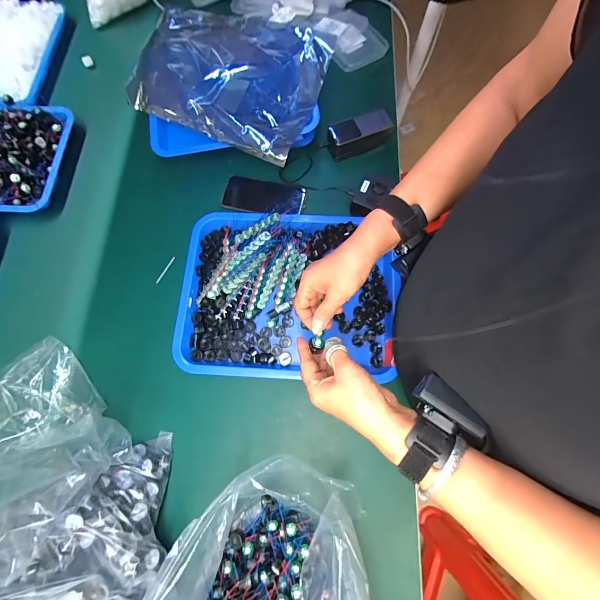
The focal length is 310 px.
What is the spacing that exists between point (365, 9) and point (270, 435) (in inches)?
39.34

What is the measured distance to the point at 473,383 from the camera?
0.27 m

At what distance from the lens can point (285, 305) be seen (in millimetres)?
536

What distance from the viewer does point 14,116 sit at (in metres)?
0.61

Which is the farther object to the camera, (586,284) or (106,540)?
(106,540)

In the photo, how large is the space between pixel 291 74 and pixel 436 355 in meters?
0.58

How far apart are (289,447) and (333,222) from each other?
0.40 m

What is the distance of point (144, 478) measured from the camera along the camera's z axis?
0.46 metres

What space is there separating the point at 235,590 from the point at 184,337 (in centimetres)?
35.4

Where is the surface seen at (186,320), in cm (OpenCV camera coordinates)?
(-20.2, 3.7, 55.0)

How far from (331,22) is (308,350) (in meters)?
0.78

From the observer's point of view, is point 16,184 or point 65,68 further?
point 65,68

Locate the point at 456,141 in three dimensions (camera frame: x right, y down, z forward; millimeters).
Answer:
(165, -166, 326)

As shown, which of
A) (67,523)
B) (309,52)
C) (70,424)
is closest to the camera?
(67,523)

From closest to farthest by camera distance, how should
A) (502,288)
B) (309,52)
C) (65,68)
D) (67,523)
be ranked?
(502,288)
(67,523)
(309,52)
(65,68)

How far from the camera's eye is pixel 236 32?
0.60 metres

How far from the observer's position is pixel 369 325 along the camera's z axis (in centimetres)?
55.1

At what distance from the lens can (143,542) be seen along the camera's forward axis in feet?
1.35

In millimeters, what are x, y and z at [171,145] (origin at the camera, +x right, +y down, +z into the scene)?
(-243, -291, 587)

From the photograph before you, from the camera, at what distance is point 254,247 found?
21.42 inches

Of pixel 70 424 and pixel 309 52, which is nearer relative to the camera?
pixel 70 424

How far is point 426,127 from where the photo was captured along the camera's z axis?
1555mm

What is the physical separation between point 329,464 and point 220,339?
0.900ft
